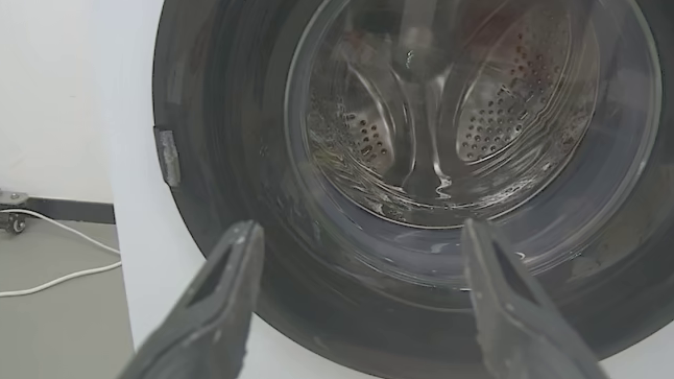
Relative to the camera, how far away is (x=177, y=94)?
40.1 cm

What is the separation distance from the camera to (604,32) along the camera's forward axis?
1.305ft

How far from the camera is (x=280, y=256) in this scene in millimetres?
457

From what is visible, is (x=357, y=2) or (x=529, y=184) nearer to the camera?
(x=357, y=2)

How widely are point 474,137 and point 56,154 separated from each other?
97.5 centimetres

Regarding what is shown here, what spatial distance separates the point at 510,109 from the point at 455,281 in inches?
6.79

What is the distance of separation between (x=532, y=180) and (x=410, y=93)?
0.497ft

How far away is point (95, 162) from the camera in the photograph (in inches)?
44.49

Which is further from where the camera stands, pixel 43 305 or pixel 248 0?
pixel 43 305

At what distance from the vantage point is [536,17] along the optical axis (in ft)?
1.352

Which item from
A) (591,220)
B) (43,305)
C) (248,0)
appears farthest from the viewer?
(43,305)

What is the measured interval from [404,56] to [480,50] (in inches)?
2.61

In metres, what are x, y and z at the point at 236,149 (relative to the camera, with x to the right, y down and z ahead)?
(-0.082, -0.032, 0.427)

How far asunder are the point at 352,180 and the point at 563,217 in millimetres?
207

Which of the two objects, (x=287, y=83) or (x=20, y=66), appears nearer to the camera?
(x=287, y=83)

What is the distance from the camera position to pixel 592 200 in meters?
0.460

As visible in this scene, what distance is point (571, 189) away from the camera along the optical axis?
1.580ft

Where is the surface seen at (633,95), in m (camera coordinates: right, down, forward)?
(0.249, -0.079, 0.415)

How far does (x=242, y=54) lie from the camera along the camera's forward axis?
15.55 inches

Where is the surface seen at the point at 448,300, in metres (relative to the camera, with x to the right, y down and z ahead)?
(0.105, 0.106, 0.480)

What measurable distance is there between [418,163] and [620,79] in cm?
19.1

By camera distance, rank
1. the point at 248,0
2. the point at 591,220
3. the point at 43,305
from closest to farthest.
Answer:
1. the point at 248,0
2. the point at 591,220
3. the point at 43,305

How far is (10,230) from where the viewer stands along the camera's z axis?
3.777 ft
